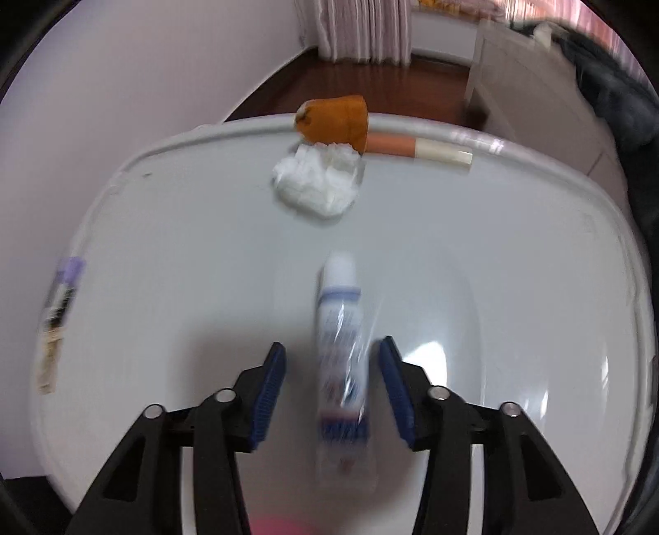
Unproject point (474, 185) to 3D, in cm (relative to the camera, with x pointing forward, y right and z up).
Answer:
(16.0, 10.8, 7.6)

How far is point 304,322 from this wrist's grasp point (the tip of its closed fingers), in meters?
0.02

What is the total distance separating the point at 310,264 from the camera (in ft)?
0.48

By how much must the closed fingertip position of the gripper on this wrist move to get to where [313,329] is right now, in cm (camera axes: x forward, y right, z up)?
(0.2, -1.1, 1.4)

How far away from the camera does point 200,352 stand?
0.428 feet

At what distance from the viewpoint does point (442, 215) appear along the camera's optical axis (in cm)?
15.2

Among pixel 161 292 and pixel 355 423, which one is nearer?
pixel 355 423

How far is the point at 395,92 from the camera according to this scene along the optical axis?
91.6 cm

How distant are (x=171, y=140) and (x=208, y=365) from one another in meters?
0.28

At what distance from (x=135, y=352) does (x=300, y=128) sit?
199mm

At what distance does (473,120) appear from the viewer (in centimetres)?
79.3

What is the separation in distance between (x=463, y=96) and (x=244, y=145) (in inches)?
50.09

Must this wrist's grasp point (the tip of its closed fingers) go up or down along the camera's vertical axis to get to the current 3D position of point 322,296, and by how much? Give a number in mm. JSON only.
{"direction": "up", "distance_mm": 31}

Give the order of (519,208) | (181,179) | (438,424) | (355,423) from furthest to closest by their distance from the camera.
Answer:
(181,179) → (519,208) → (355,423) → (438,424)

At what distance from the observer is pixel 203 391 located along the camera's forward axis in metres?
0.12

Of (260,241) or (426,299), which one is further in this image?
(260,241)

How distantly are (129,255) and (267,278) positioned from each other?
142 millimetres

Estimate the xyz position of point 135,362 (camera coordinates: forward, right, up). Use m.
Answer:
(0.130, -0.137, -0.053)

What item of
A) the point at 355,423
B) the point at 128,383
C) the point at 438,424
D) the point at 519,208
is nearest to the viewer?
the point at 438,424

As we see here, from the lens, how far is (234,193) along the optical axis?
0.581ft

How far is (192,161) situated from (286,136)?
101mm

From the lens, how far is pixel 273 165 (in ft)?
0.60

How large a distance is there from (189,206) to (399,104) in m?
1.07

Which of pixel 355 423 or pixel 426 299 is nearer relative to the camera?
pixel 355 423

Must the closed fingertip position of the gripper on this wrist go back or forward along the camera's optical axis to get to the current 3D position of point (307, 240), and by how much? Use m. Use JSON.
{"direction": "forward", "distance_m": 0.023}

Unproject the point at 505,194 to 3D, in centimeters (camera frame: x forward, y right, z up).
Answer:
(15.5, 13.5, 7.2)

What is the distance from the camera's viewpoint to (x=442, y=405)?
70 millimetres
